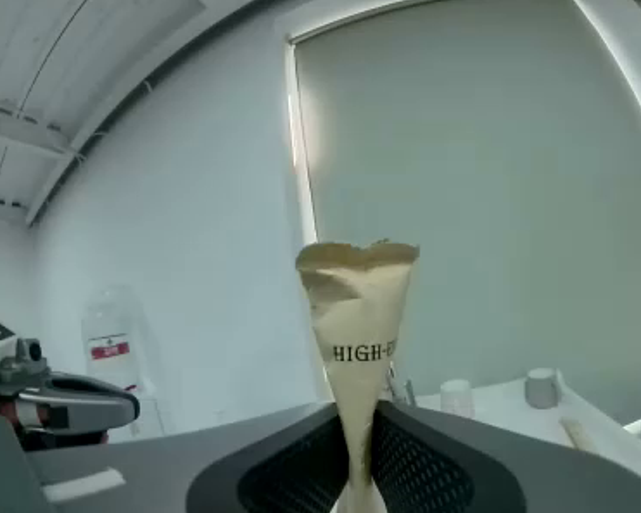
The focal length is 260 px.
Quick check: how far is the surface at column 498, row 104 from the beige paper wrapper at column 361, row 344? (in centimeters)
115.2 cm
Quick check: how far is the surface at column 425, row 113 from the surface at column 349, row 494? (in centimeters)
113.2 cm
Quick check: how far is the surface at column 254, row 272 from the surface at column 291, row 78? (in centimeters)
94.5 cm
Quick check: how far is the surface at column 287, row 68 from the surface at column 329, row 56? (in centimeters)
21.2 cm
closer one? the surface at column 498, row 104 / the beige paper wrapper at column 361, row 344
the beige paper wrapper at column 361, row 344
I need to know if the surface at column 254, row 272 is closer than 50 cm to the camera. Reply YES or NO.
NO
